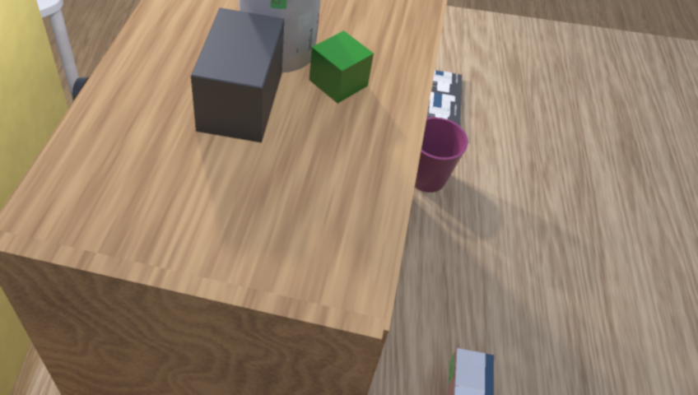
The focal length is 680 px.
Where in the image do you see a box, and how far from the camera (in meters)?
[238,75], 0.473 meters

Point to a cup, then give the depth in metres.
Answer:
(439,145), 0.927 metres

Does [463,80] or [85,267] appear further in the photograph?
[463,80]

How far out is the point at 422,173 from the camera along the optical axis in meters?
0.891

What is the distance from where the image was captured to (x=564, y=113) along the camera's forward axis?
105.5 centimetres

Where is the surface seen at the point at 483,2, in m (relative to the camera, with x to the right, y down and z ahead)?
(0.474, -0.685, 2.396)

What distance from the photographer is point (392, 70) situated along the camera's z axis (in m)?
0.581

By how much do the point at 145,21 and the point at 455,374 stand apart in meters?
0.466

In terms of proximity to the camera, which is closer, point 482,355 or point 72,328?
point 72,328

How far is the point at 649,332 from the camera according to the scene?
2.710ft

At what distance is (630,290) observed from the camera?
86.1 cm

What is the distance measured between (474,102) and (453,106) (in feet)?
0.150

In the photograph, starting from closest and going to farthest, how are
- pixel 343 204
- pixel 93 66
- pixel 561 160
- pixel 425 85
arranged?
pixel 343 204, pixel 425 85, pixel 561 160, pixel 93 66

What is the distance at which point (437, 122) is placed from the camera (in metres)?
0.903

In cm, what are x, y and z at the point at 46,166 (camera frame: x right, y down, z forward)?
(-21.2, -2.2, 47.6)

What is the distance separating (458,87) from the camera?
105.0cm

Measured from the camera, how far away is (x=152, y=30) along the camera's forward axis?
1.899ft

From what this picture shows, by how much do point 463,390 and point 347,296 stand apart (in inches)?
13.01

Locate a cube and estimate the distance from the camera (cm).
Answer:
(340,66), 52.4 cm

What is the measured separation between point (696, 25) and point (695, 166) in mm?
1717
